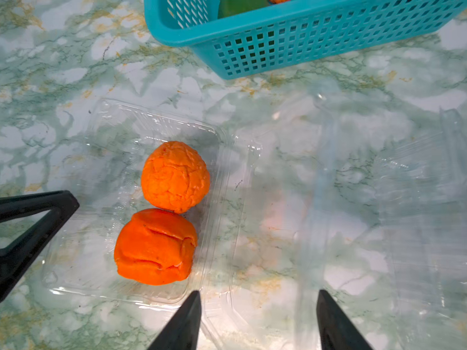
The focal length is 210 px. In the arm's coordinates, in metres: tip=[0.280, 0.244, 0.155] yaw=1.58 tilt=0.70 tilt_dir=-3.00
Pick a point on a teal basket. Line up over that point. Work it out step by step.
Teal basket: at (296, 31)
Where the gripper would land: (268, 263)
Error right in the picture ≈ 0.033 m
Error up in the picture ≈ 0.211 m
Picture right, in the arm's axes = (cos(yaw), sin(yaw)) = (cos(1.58), sin(1.58)) = (-0.009, 1.000)
Picture up, in the arm's axes = (-sin(yaw), cos(yaw)) = (-1.000, -0.009)
Move = error right × picture right + error up × picture up = 0.033 × (-0.009, 1.000) + 0.211 × (-1.000, -0.009) = (-0.211, 0.031) m
Goal = tip + move = (0.280, 0.244) + (-0.211, 0.031) = (0.069, 0.275) m
Length of the move = √((-0.211)² + 0.031²) = 0.213 m
Lined up before moving (within 0.02 m)? 0.213 ≥ 0.02, so no
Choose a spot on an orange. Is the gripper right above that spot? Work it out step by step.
Orange: at (176, 177)
Where the gripper would land: (268, 263)
Error right in the picture ≈ -0.087 m
Error up in the picture ≈ 0.080 m
Picture right, in the arm's axes = (cos(yaw), sin(yaw)) = (cos(1.58), sin(1.58)) = (-0.009, 1.000)
Picture up, in the arm's axes = (-sin(yaw), cos(yaw)) = (-1.000, -0.009)
Move = error right × picture right + error up × picture up = -0.087 × (-0.009, 1.000) + 0.080 × (-1.000, -0.009) = (-0.079, -0.088) m
Goal = tip + move = (0.280, 0.244) + (-0.079, -0.088) = (0.201, 0.156) m
Length of the move = √((-0.079)² + (-0.088)²) = 0.118 m
Lined up (within 0.02 m)? 0.118 ≥ 0.02, so no
